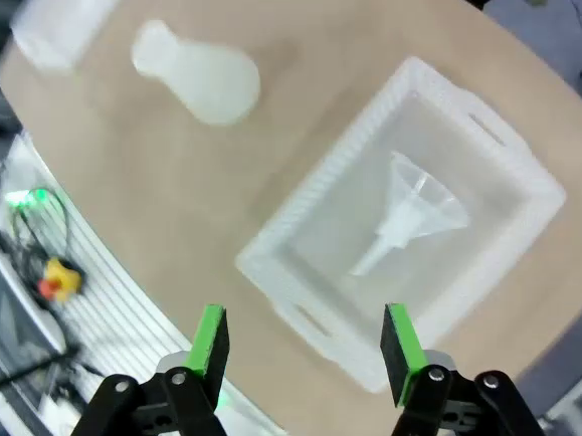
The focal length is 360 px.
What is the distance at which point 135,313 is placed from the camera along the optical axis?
27.41 inches

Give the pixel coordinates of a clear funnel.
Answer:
(411,216)

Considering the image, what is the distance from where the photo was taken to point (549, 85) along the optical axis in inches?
13.63

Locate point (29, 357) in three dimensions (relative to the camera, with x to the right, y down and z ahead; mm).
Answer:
(-703, 368, 747)

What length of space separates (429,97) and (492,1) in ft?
3.91

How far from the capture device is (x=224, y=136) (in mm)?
467

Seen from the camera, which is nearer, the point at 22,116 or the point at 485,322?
the point at 485,322

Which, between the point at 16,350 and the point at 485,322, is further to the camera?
the point at 16,350

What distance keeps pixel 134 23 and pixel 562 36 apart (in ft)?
4.93

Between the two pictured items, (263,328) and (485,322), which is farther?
(263,328)

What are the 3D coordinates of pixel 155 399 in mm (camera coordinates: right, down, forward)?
(-42, 55, 97)

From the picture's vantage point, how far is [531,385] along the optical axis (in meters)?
1.11

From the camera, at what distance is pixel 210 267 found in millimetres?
481

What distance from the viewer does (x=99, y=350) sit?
73.7 cm

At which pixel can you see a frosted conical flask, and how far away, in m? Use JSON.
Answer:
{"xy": [202, 72], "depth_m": 0.366}

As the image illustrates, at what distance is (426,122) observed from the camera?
0.40 metres

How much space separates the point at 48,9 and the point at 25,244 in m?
0.57

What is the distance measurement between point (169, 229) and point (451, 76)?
42.3cm

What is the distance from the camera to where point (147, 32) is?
50.0cm
